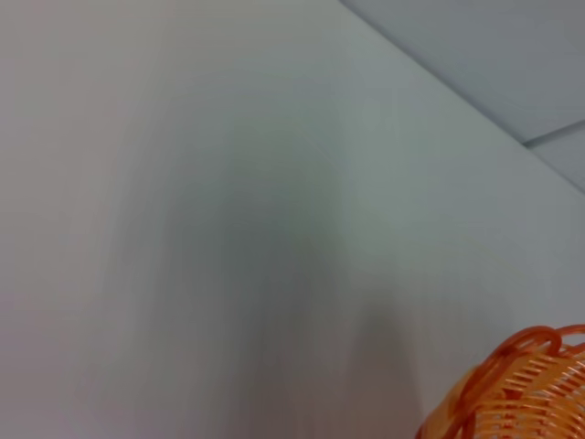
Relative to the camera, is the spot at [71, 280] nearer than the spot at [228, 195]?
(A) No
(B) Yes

(B) Yes

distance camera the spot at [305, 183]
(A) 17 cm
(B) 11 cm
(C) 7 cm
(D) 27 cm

(D) 27 cm

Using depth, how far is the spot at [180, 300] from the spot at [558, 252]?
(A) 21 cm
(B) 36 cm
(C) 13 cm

(B) 36 cm

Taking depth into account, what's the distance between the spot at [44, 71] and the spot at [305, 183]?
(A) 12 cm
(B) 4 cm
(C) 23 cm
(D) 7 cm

(A) 12 cm

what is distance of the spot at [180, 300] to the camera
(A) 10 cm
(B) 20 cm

(B) 20 cm

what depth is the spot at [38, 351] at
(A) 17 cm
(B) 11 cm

(A) 17 cm

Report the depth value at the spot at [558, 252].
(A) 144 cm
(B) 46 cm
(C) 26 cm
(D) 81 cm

(B) 46 cm

